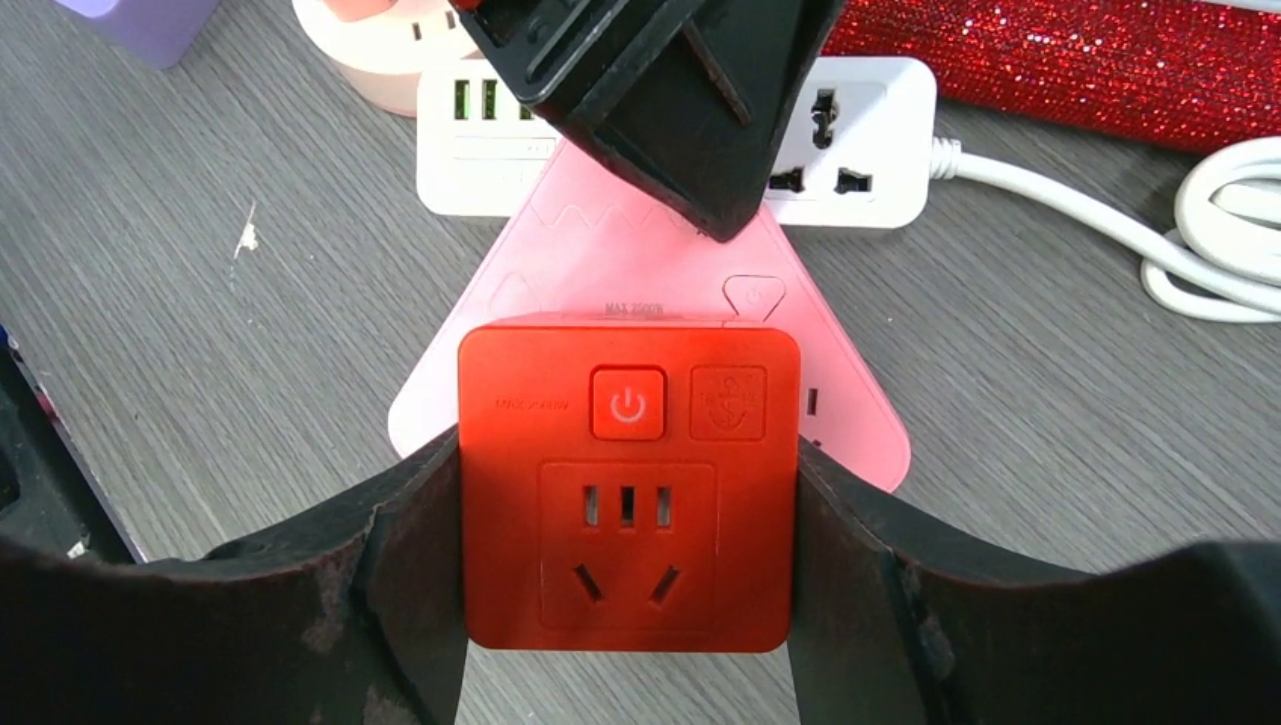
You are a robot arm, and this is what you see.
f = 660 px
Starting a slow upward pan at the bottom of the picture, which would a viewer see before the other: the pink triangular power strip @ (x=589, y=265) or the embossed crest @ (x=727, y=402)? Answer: the embossed crest
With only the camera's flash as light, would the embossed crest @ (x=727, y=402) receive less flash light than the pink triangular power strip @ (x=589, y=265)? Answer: no
